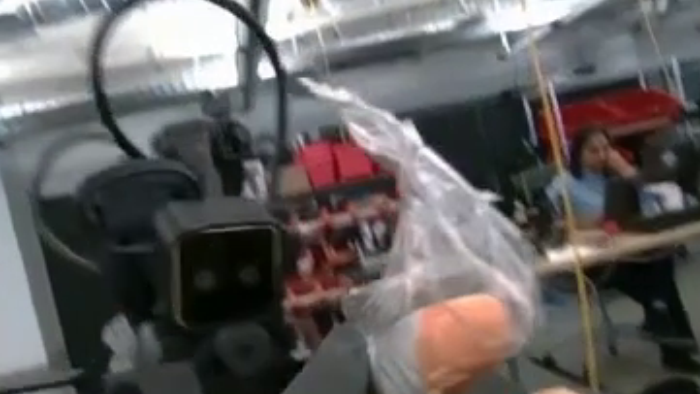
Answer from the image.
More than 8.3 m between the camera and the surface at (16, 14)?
No

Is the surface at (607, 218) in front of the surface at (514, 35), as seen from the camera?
Yes

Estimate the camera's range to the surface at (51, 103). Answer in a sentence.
It's roughly 4.2 m from the lens.

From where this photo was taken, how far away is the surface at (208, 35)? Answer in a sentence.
I'd estimate 4.0 m.

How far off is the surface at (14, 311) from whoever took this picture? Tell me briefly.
4.1 m from the camera.

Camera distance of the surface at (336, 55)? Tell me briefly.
Approximately 4.2 m.

